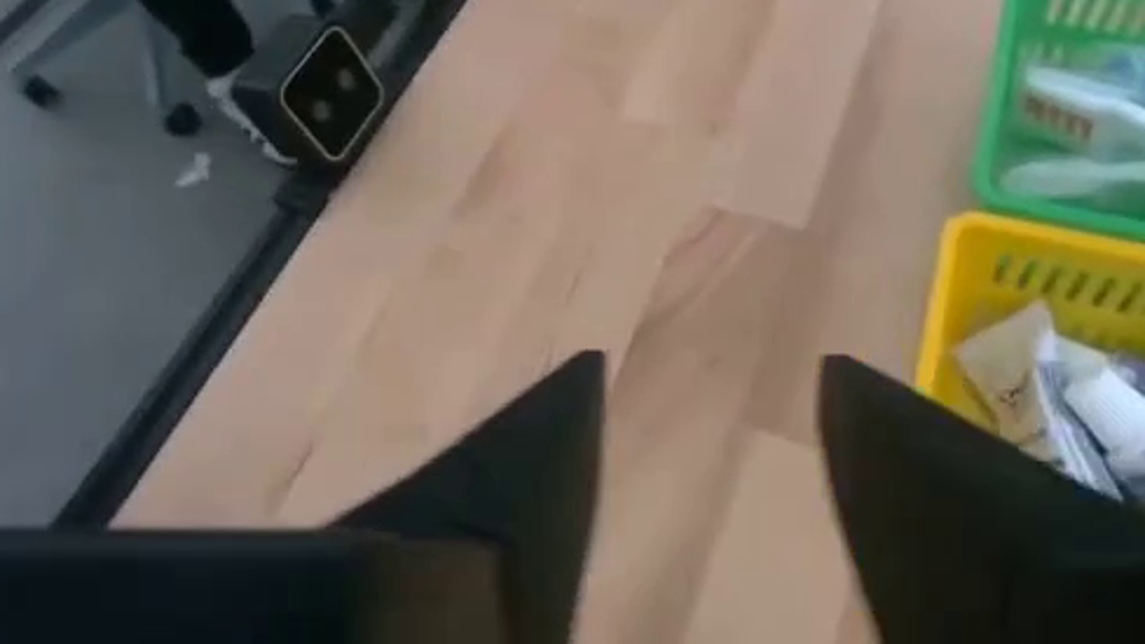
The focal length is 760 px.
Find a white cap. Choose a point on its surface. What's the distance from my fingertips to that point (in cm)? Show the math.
Where the fingertips would meet: at (729, 383), depth: about 10.9 cm
White cap: at (1122, 420), depth: about 20.4 cm
Ahead = object depth - fingertip depth = 20.4 - 10.9 = 9.5 cm
Right of the fingertips: about 11.6 cm
Down from the fingertips: about 2.7 cm
Distance = sqrt(ahead^2 + right^2 + down^2) = sqrt(9.5^2 + 11.6^2 + 2.7^2) = 15.2 cm
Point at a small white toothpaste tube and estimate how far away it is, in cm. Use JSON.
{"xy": [1008, 354], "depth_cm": 22.7}
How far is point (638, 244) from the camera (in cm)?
29.3
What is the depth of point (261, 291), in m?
0.30
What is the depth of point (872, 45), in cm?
32.9
